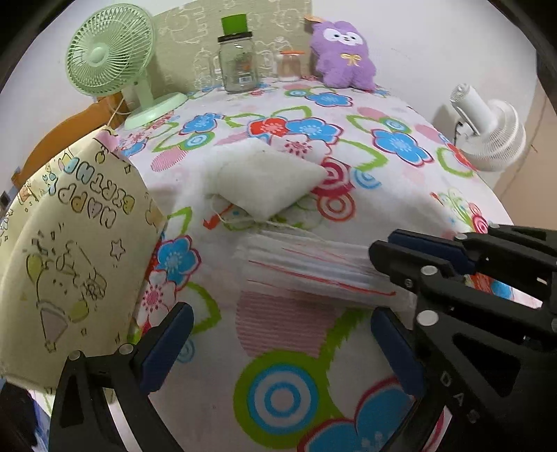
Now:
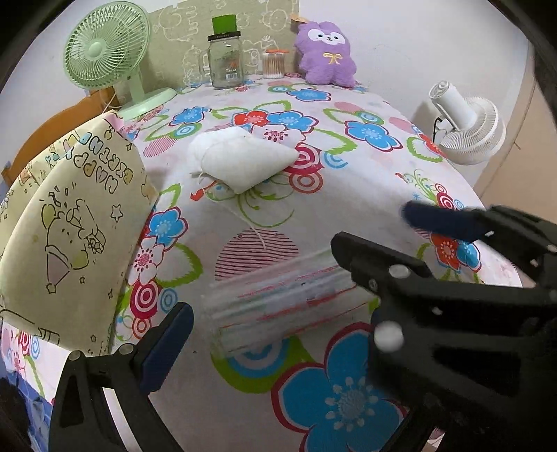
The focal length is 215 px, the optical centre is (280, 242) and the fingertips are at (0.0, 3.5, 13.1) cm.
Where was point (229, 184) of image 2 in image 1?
[248, 210]
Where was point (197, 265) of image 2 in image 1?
[214, 310]
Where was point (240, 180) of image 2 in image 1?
[261, 205]
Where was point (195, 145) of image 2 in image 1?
[207, 160]
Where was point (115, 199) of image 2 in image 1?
[114, 234]
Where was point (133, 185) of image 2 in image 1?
[135, 214]
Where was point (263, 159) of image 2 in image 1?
[286, 178]
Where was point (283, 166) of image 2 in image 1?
[309, 187]
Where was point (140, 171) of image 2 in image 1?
[143, 196]
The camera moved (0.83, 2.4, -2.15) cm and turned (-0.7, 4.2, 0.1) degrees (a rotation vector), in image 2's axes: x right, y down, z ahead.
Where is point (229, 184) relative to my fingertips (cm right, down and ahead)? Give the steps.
In image 1: (248, 210)
Lens distortion: too large to triangulate
Depth by eye: about 16.1 cm
Right of the camera: about -4.0 cm
Down from the camera: about -4.6 cm
From the fingertips = (right, down, depth) - fingertips = (-4.0, -4.6, 16.1) - (0.0, 3.5, 13.1) = (-4.0, -8.1, 3.0) cm
Is that point where the fingertips would close? no
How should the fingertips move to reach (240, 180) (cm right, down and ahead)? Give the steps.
In image 1: (261, 205)
Lens distortion: too large to triangulate
Depth by eye: about 16.0 cm
Right of the camera: about -3.1 cm
Down from the camera: about -4.8 cm
From the fingertips = (right, down, depth) - fingertips = (-3.1, -4.8, 16.0) - (0.0, 3.5, 13.1) = (-3.1, -8.3, 2.9) cm
Is that point where the fingertips would close? no
